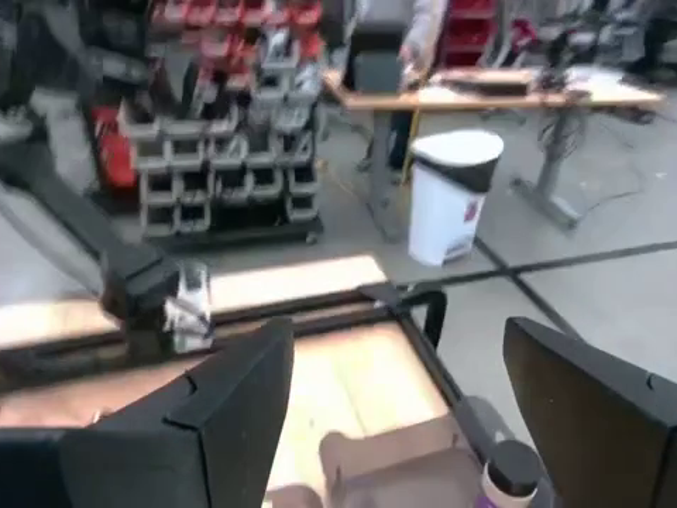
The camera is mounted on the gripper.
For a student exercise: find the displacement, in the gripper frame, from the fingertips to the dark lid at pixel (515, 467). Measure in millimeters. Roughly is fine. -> Right: 131 millimeters / down: 256 millimeters / forward: 212 millimeters.
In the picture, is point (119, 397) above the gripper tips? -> No.
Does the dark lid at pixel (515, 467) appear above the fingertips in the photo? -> No.
